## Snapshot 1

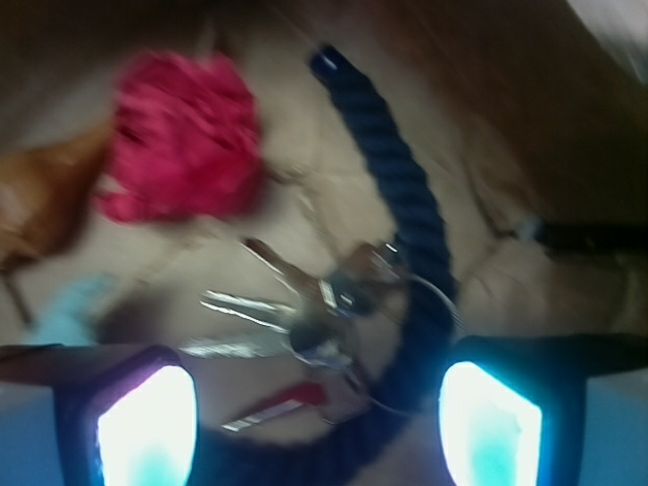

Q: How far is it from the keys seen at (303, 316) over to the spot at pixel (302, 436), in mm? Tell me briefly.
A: Just about 45 mm.
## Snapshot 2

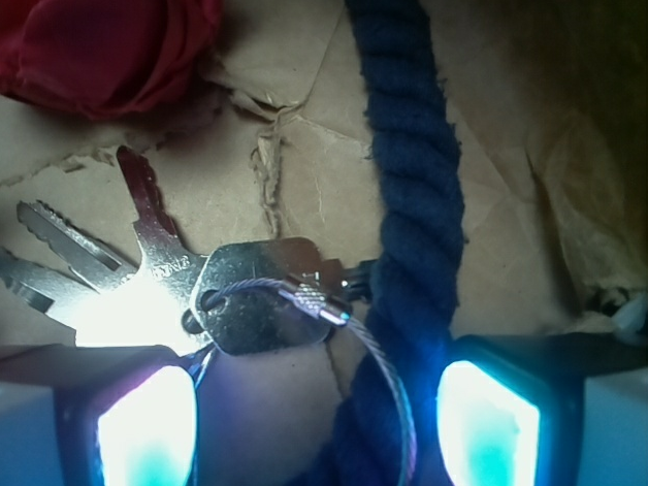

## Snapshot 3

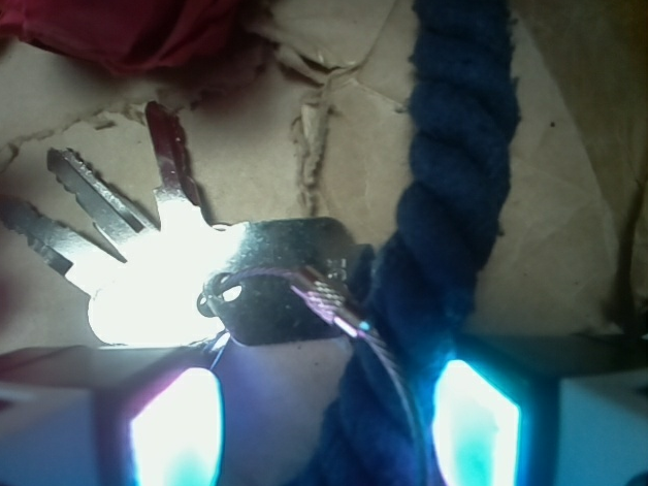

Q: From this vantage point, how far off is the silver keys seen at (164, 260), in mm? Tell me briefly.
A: Close to 67 mm.
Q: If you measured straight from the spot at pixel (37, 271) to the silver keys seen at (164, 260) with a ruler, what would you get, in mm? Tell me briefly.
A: Close to 31 mm.
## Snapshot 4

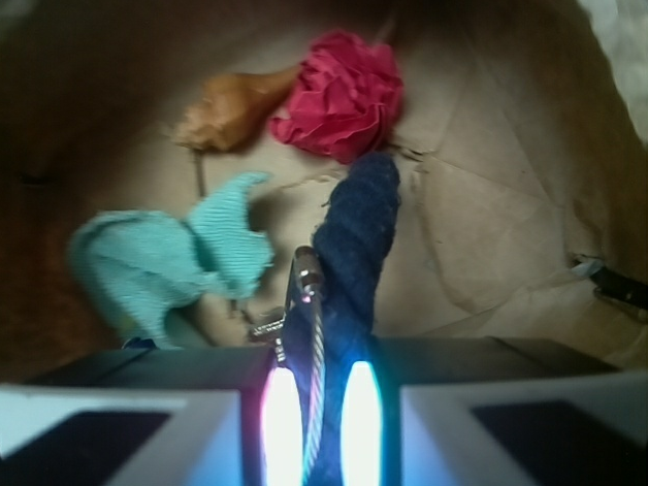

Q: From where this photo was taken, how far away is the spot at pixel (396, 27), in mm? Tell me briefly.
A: About 166 mm from the camera.
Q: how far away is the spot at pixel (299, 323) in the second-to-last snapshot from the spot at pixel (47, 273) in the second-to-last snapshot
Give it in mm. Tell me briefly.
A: About 56 mm, straight-line.
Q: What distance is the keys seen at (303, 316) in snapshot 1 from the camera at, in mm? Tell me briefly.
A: I'd estimate 130 mm.
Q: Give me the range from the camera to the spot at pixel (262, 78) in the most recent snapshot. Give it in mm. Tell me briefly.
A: It's roughly 164 mm from the lens.
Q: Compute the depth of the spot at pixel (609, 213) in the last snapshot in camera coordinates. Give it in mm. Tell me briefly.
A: Maybe 138 mm.
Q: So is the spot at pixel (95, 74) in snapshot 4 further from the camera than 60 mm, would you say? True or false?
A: True.
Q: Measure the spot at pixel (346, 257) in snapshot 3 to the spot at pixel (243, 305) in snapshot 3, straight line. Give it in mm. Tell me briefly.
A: Looks like 22 mm.
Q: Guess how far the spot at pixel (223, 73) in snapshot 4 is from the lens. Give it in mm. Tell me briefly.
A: It's about 160 mm away.
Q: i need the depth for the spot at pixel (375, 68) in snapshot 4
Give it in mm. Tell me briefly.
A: 152 mm from the camera.
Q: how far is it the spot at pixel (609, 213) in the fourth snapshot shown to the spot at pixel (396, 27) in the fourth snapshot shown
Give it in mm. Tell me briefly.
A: Close to 129 mm.
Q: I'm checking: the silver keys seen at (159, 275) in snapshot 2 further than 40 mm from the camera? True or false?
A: True.
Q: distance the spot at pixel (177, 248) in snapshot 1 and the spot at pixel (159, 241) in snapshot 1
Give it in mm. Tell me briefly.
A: Just about 8 mm.
